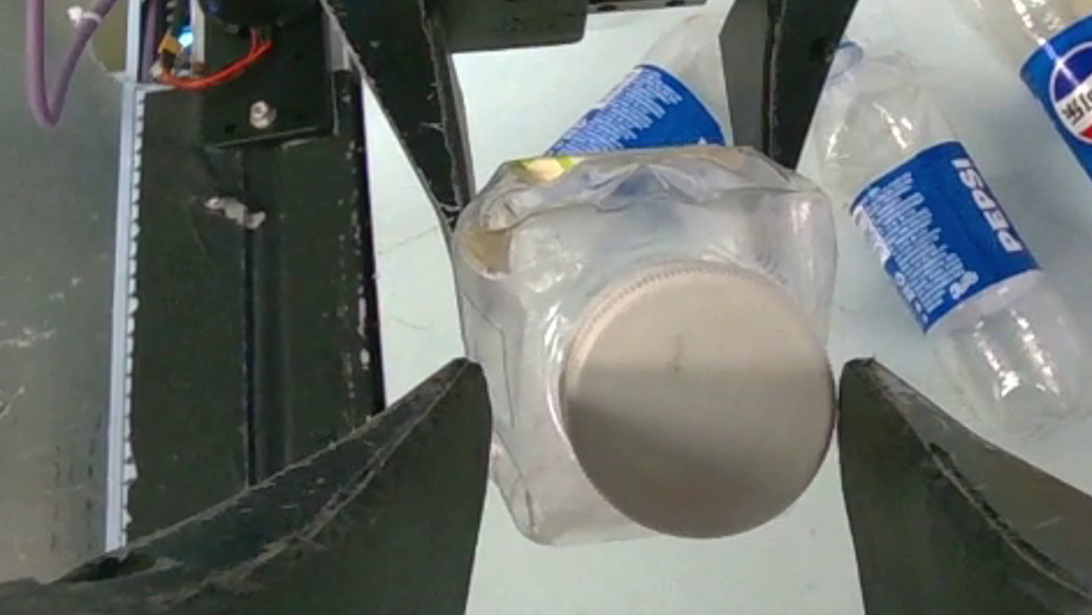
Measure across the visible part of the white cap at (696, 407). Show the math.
Physical span ≈ 3.9 cm
Edges: (696, 263), (696, 537)
Apparent span = 537 - 263 = 274 px
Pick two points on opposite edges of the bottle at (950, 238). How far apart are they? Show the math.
Physical span ≈ 6.2 cm
Edges: (890, 278), (1000, 205)
Apparent span = √((1000 - 890)² + (278 - 205)²) = 132 px
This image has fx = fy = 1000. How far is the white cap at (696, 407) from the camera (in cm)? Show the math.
Distance from the camera = focal length × physical span / apparent span = 1000 × 3.9 / 274 = 14.2 cm
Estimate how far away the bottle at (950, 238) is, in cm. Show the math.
Distance from the camera = focal length × physical span / apparent span = 1000 × 6.2 / 132 = 47.0 cm
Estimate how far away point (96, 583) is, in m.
0.07
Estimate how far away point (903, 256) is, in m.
0.48
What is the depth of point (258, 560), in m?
0.08
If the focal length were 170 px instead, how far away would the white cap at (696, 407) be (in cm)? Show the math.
Distance from the camera = focal length × physical span / apparent span = 170 × 3.9 / 274 = 2.4 cm
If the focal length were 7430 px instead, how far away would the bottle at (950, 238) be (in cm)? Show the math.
Distance from the camera = focal length × physical span / apparent span = 7430 × 6.2 / 132 = 349.0 cm
